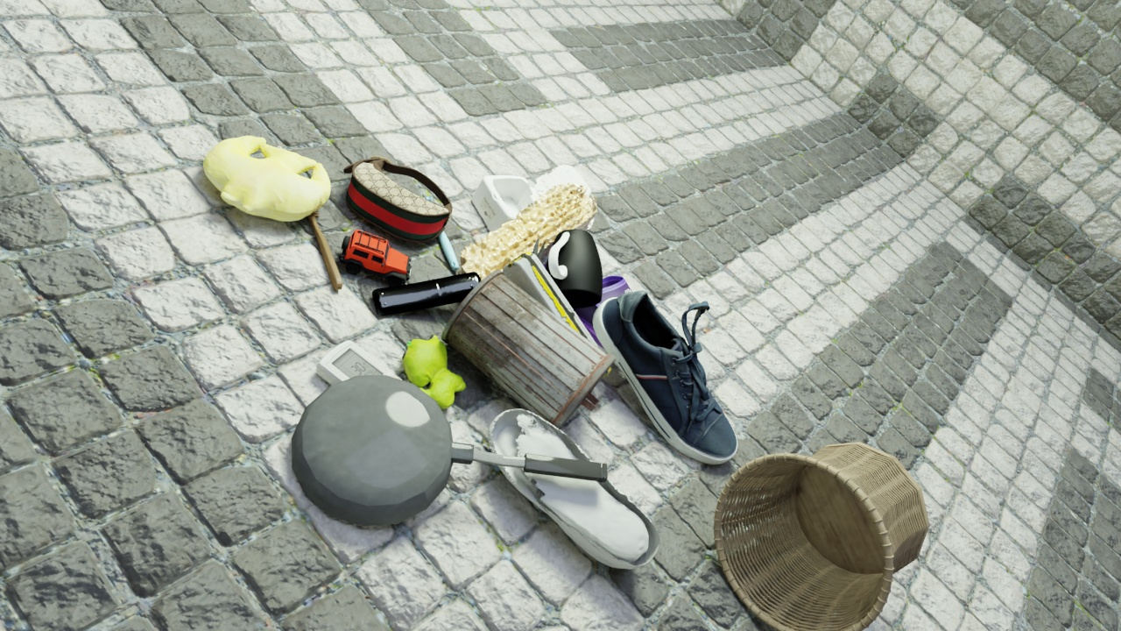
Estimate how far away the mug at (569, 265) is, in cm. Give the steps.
Edge pixels: (575, 229), (575, 310)
Physical size across the view ≈ 11.8 cm
Size in pixels = 310 - 229 = 81 px
Focal length ≈ 800 px
Depth = focal length · physical size / size in pixels = 800 · 11.8 / 81 = 116.5 cm
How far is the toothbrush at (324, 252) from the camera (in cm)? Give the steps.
Edge pixels: (312, 214), (339, 290)
Physical size across the view ≈ 11.0 cm
Size in pixels = √((339 - 312)² + (290 - 214)²) = 81 px
Depth = focal length · physical size / size in pixels = 800 · 11.0 / 81 = 108.6 cm
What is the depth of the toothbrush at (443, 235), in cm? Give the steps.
Edge pixels: (429, 197), (455, 272)
Physical size across the view ≈ 12.1 cm
Size in pixels = √((455 - 429)² + (272 - 197)²) = 79 px
Depth = focal length · physical size / size in pixels = 800 · 12.1 / 79 = 122.5 cm
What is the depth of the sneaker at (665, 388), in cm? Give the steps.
Edge pixels: (645, 292), (679, 452)
Physical size across the view ≈ 23.3 cm
Size in pixels = √((679 - 645)² + (452 - 292)²) = 164 px
Depth = focal length · physical size / size in pixels = 800 · 23.3 / 164 = 113.7 cm
